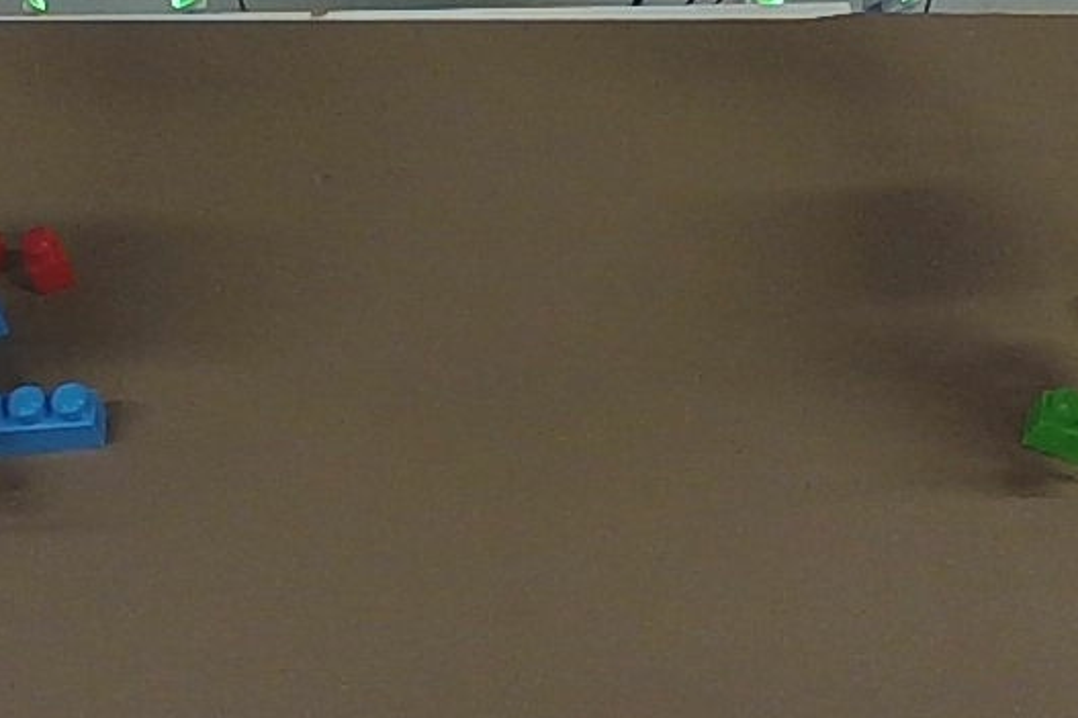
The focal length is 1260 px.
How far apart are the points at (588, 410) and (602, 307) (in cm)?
9.7
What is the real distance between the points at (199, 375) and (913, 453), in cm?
56.4
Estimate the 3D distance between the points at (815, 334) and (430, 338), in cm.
31.8
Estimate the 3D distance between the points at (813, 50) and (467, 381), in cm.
50.3
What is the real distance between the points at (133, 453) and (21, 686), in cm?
18.4
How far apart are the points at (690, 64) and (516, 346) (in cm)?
36.5
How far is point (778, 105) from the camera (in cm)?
118.4
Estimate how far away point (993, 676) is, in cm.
87.6
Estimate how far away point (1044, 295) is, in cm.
105.9
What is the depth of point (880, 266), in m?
1.08
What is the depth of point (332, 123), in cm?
116.6
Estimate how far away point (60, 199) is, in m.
1.10
